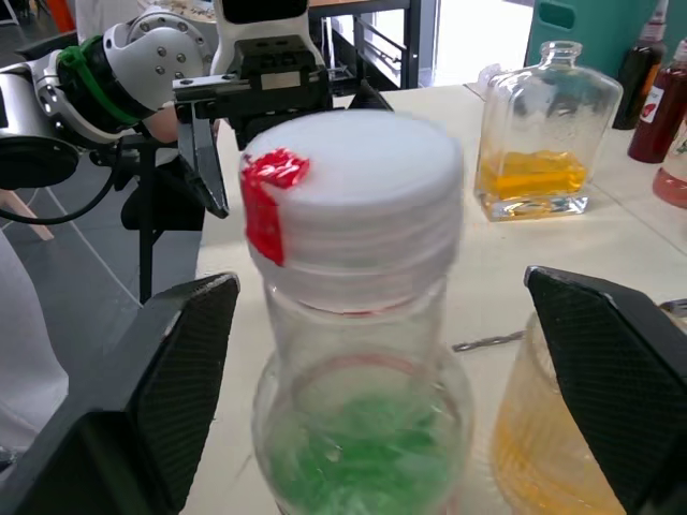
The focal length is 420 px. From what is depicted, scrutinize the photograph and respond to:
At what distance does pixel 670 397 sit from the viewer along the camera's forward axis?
6.0 cm

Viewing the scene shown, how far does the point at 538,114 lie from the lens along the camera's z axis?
34.2 cm

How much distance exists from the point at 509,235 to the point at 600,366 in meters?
0.316

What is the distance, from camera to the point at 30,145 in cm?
28.1

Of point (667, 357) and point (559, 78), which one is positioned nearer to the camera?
point (667, 357)

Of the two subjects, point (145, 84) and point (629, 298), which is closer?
point (629, 298)

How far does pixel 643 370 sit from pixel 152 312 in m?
0.079

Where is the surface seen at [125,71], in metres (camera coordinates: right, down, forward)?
(-0.142, -0.119, 0.272)

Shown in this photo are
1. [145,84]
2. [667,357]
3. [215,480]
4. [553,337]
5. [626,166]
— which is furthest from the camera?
[626,166]

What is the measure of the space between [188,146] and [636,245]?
14.08 inches

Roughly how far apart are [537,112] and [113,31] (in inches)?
12.45

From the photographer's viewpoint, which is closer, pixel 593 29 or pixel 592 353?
pixel 592 353

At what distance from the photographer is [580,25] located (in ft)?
1.667

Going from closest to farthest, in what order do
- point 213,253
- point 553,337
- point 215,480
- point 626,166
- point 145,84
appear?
point 553,337 → point 215,480 → point 145,84 → point 213,253 → point 626,166

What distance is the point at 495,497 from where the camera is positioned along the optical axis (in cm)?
20.3

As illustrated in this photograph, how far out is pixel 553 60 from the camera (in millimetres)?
335

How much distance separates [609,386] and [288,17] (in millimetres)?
205

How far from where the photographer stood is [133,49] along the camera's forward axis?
26.7cm

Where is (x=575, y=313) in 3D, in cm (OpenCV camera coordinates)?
(4.6, 1.2, 8.2)

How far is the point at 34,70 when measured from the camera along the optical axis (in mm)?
287

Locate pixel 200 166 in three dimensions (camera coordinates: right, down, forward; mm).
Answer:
(-66, -40, 196)

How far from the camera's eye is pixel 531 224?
15.04 inches

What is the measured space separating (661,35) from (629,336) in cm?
57.7
